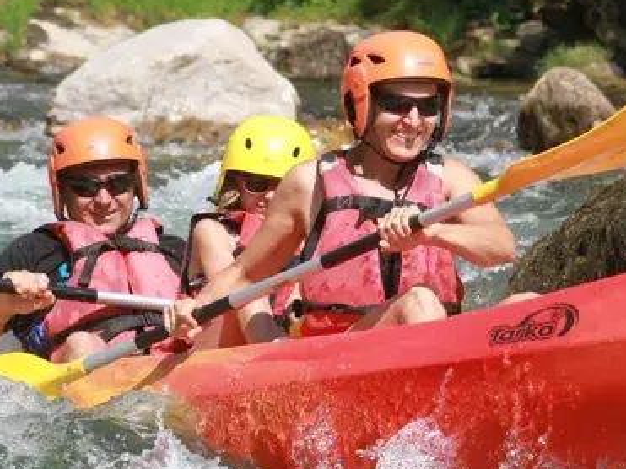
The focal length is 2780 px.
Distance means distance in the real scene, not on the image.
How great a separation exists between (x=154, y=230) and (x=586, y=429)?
395 cm

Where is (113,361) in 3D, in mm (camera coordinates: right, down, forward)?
(-625, 400, 8750)

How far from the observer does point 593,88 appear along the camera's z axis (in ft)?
68.9

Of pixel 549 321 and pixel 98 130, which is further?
pixel 98 130

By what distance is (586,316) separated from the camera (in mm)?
6498

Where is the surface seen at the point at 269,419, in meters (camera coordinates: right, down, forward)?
(-0.12, 0.51, 7.69)

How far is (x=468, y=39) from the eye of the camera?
1323 inches

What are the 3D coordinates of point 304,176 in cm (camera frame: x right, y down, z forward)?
(-3, -18, 838)

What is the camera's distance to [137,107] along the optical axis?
71.7 ft

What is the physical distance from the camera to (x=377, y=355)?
715 centimetres

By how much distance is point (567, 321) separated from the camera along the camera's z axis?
6533 millimetres

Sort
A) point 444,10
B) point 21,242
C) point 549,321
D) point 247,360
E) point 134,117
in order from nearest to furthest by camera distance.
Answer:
point 549,321 < point 247,360 < point 21,242 < point 134,117 < point 444,10

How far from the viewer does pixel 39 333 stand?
9817 millimetres

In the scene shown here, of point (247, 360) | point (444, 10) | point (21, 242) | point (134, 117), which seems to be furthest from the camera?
point (444, 10)

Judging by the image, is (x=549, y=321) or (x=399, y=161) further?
(x=399, y=161)

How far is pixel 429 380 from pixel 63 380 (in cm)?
217

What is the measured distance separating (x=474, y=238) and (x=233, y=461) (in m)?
0.93

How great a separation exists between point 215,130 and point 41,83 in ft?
22.9

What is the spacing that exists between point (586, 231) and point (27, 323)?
229 cm

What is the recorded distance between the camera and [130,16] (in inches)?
1351

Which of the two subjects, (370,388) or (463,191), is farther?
(463,191)

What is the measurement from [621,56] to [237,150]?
70.6ft

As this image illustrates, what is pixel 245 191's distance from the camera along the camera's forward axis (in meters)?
10.5
